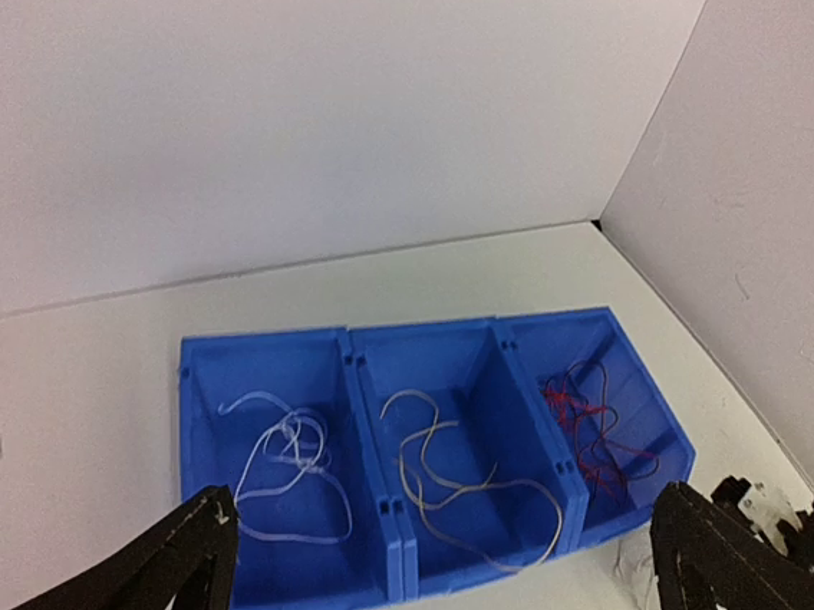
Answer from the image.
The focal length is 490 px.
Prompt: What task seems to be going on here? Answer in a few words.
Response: Sorting cables by colour

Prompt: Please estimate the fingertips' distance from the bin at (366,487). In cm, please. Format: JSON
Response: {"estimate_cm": 28.2}

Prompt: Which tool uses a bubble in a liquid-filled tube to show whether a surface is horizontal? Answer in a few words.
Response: A spirit level

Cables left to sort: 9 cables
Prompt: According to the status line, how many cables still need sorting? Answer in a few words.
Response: 9 cables

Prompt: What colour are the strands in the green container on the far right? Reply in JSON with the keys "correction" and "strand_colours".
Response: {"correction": "The container on the far right is blue, not green.", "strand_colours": ["red", "black"]}

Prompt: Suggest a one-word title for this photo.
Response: Sorting

